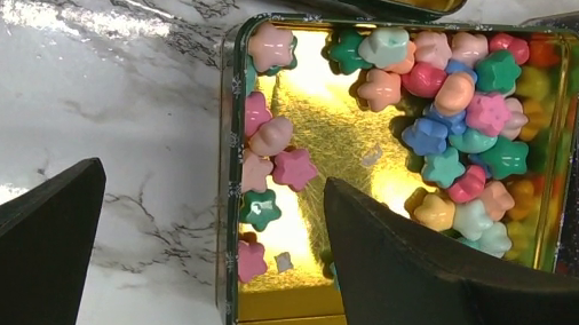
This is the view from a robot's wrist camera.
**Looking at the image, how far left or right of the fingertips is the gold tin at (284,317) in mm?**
40 mm right

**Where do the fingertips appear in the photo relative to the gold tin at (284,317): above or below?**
above

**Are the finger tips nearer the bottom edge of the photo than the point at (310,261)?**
no

